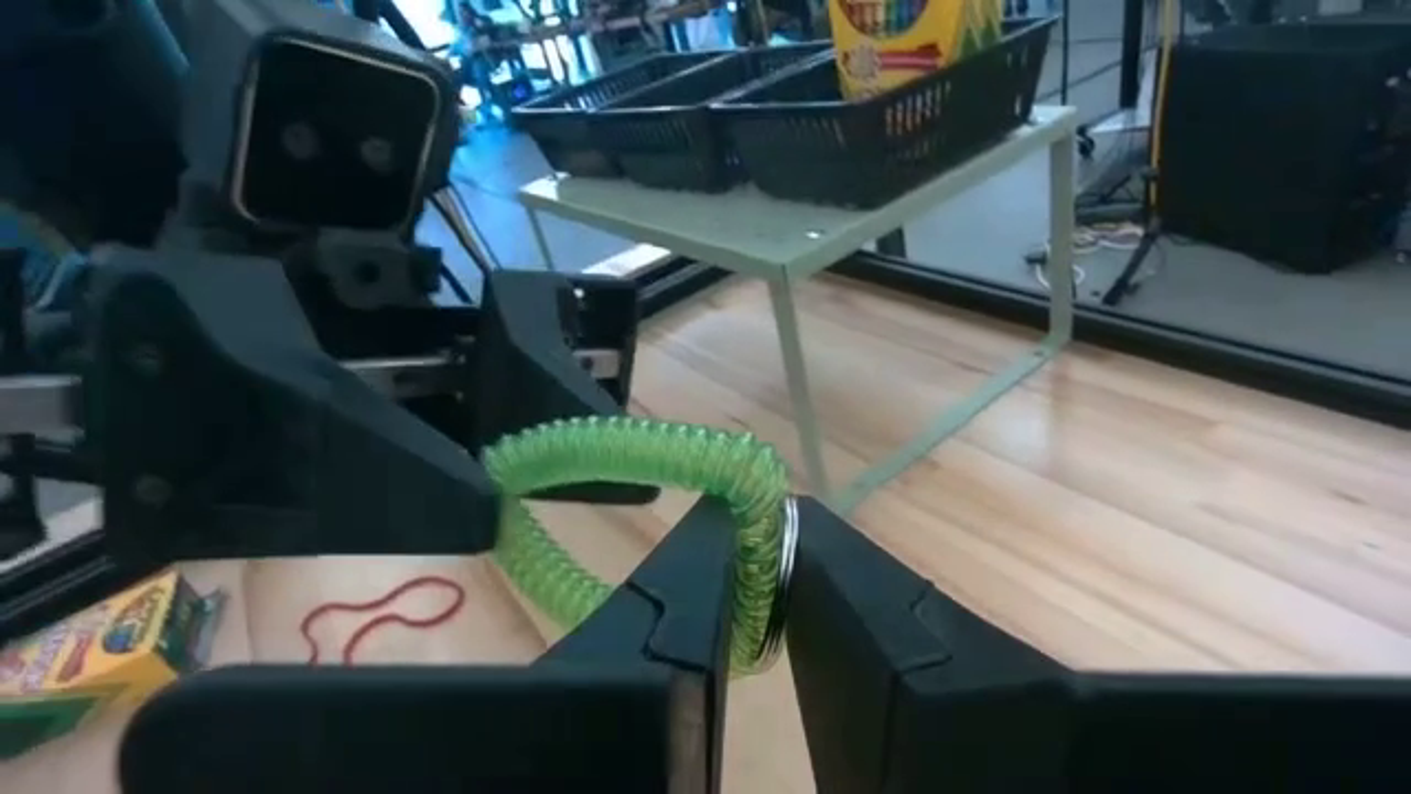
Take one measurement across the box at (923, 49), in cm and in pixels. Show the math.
Physical size ≈ 7.5 cm
Edges: (836, 49), (977, 49)
Apparent size = 977 − 836 = 141 px
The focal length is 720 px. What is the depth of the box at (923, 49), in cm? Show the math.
Distance = focal length × physical size ÷ apparent size = 720 × 7.5 ÷ 141 = 38.3 cm
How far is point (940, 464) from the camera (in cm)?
41.2
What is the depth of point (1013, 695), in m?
0.044
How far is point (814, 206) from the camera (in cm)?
37.0
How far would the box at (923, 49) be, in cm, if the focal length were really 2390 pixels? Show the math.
Distance = focal length × physical size ÷ apparent size = 2390 × 7.5 ÷ 141 = 127.1 cm
